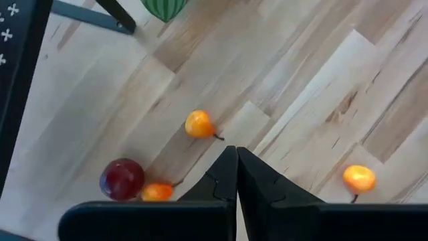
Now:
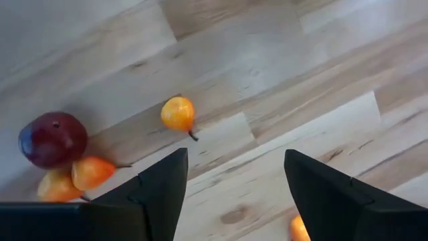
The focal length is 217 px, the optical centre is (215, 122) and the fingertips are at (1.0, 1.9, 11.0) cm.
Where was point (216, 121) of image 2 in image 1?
[231, 118]
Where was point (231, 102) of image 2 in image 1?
[235, 97]
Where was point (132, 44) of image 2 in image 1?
[146, 92]
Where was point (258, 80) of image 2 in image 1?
[248, 71]
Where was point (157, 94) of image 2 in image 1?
[177, 118]
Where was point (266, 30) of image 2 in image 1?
[235, 32]
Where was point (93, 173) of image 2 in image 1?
[157, 196]
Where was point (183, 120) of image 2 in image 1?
[204, 127]
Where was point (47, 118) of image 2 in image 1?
[112, 163]
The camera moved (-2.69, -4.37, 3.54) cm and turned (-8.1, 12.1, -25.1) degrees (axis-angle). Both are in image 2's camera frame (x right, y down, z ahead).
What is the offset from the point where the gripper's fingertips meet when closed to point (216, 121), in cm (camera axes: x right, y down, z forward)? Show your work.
Same point in image 1: (231, 118)
Lens distortion: small
Without the rotation = (231, 118) rotated by (8.1, -12.1, 25.1) degrees = (193, 85)
Shift in y = 85 - 121 = -36 px
Pixels from centre = 85 - 122 = -37 px
Depth = (focal length * move down - pixels from centre * move ahead) / shift = (217 * (-4.37) - (-37) * 3.54) / (-36) = (-948.29 - (-130.98)) / (-36) = -817.31 / (-36) = 22.7 cm
Right of the camera = (x - centre x) * depth / focal length = (216 - 215) * 22.7 / 217 = 0.1 cm
Down from the camera = (y - centre y) * depth / focal length = (121 - 122) * 22.7 / 217 = -0.1 cm
From the fingertips = (right, down, depth) - fingertips = (0.1, -0.1, 22.7) - (1.0, 1.9, 11.0) = (-0.9, -2.0, 11.7) cm
Between the fingers? no
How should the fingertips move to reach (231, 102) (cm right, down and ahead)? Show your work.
Same point in image 1: (235, 97)
Lens distortion: small
Without the rotation = (235, 97) rotated by (8.1, -12.1, 25.1) degrees = (206, 67)
Shift in y = 67 - 102 = -35 px
Pixels from centre = 67 - 122 = -55 px
Depth = (focal length * move down - pixels from centre * move ahead) / shift = (217 * (-4.37) - (-55) * 3.54) / (-35) = (-948.29 - (-194.7)) / (-35) = -753.59 / (-35) = 21.5 cm
Right of the camera = (x - centre x) * depth / focal length = (231 - 215) * 21.5 / 217 = 1.6 cm
Down from the camera = (y - centre y) * depth / focal length = (102 - 122) * 21.5 / 217 = -2.0 cm
From the fingertips = (right, down, depth) - fingertips = (1.6, -2.0, 21.5) - (1.0, 1.9, 11.0) = (0.6, -3.9, 10.5) cm
Between the fingers? no
